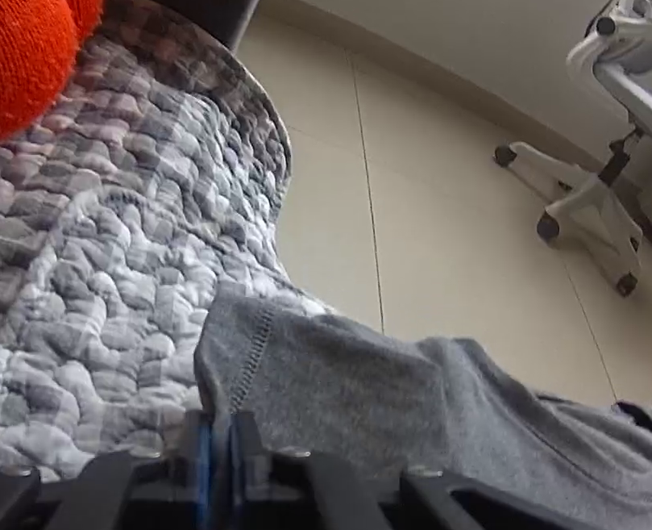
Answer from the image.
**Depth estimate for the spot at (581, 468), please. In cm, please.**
It's about 26.8 centimeters away.

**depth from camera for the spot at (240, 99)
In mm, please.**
448 millimeters from the camera.

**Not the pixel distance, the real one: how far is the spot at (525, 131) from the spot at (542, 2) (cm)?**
approx 48.3 centimeters

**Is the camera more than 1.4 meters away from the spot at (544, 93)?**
yes

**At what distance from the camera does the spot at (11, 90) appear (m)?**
0.212 meters from the camera.

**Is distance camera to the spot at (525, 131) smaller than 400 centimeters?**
yes

